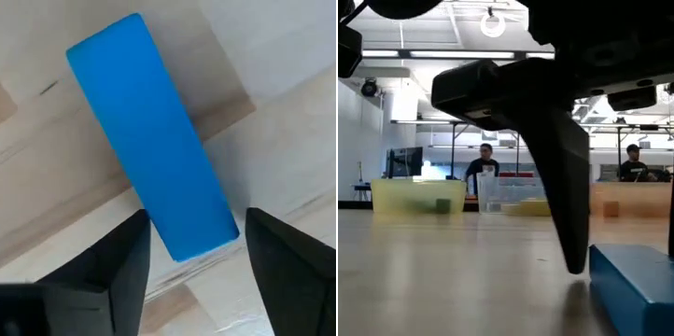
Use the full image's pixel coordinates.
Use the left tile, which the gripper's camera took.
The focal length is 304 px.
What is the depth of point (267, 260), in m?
0.086
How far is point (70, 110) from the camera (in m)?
0.101
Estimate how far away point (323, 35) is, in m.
0.095
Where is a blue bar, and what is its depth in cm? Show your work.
Position in the image: (147, 131)
Edge pixels: (101, 31), (210, 250)
Size in pixels = sqrt((210 - 101)^2 + (250 - 31)^2) = 245 px
Real size: about 7.2 cm
Distance from the camera = focal length * real size / size in pixels = 304 * 7.2 / 245 = 8.9 cm
